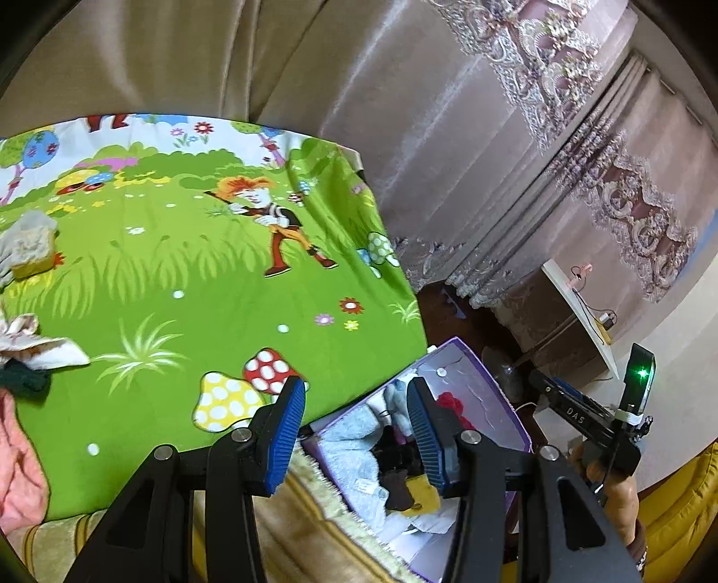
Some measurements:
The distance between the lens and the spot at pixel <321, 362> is 28.6 centimeters.
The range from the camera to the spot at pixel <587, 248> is 120.5 centimeters.
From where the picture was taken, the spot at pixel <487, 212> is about 107.0 centimeters away.
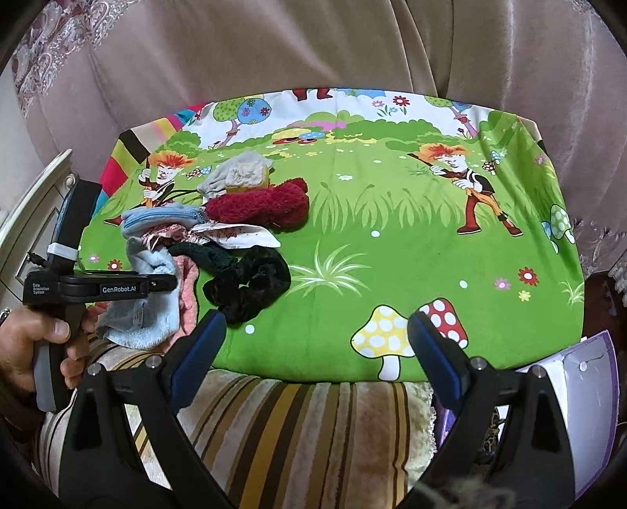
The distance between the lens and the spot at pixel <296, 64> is 47.4 centimeters.
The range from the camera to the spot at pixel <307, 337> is 21.1 centimeters.
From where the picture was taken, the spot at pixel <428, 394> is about 16.7 centimeters away.
